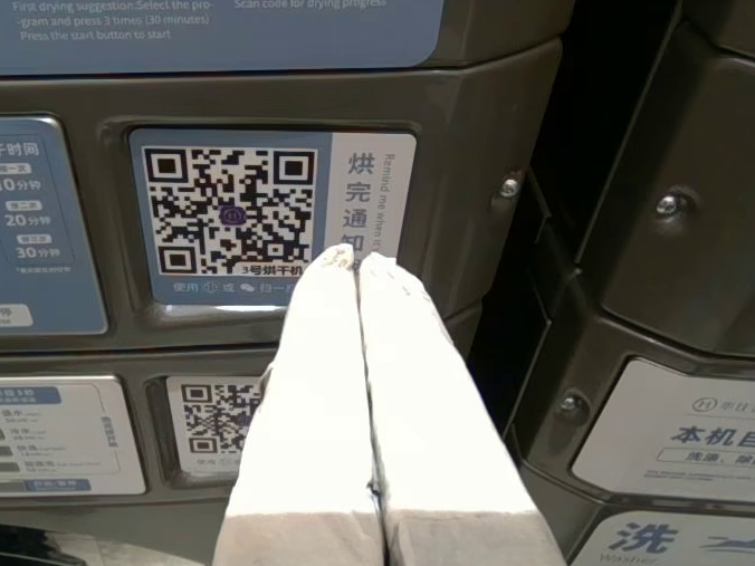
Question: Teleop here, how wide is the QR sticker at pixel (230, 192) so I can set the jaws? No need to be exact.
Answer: Approximately 60 mm.

